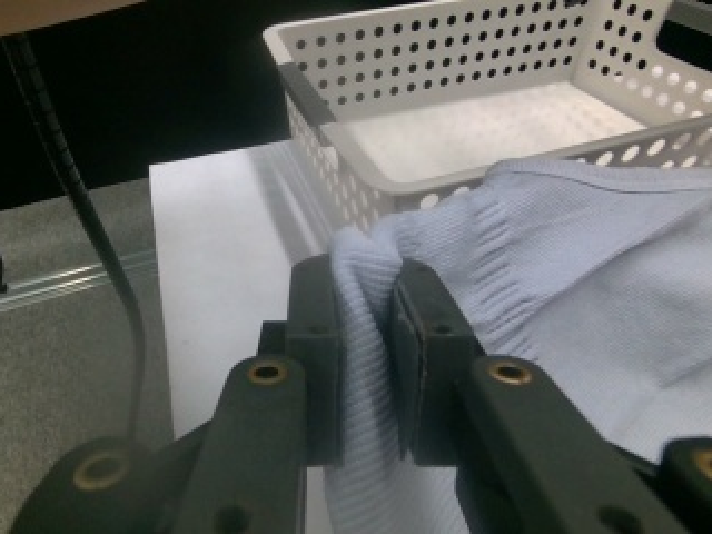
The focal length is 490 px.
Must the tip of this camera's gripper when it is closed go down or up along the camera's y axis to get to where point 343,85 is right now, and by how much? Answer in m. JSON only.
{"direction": "up", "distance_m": 0.146}

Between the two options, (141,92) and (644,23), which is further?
(141,92)

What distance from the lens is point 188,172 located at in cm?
35.3

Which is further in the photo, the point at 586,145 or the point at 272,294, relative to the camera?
the point at 272,294

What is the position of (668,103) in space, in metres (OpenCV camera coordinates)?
(0.227, -0.120, 0.372)

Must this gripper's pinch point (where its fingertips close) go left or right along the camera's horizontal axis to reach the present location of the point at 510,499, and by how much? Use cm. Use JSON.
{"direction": "right", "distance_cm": 1.9}

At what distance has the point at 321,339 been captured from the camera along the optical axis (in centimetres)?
7.6

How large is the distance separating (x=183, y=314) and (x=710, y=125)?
0.28 meters

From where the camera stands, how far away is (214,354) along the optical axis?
0.24 meters

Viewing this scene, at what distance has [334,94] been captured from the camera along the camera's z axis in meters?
0.38

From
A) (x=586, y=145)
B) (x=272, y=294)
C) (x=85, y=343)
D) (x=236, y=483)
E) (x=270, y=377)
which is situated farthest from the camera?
(x=85, y=343)

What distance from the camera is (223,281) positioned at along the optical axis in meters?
0.27

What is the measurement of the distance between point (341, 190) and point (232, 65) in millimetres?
983

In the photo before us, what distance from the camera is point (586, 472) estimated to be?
53mm

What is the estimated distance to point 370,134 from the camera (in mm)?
383

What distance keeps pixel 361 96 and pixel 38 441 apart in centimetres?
95.4

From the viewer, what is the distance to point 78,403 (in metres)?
0.97

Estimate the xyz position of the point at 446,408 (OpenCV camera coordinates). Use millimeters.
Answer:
(14, 22, 77)

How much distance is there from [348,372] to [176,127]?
1.21 m

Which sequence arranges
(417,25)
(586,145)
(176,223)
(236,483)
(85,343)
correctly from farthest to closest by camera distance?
1. (85,343)
2. (417,25)
3. (176,223)
4. (586,145)
5. (236,483)

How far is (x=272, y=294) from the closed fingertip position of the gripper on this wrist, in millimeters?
161

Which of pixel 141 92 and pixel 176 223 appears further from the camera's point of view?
pixel 141 92

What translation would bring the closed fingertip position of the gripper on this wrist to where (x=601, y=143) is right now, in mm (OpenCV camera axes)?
(110, -62, 112)

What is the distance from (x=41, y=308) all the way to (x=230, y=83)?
2.410ft

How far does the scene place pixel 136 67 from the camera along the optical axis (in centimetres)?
105.1

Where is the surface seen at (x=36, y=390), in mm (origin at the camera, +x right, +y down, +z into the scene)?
(-693, 269, 989)

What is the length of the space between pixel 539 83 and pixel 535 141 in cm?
9.5
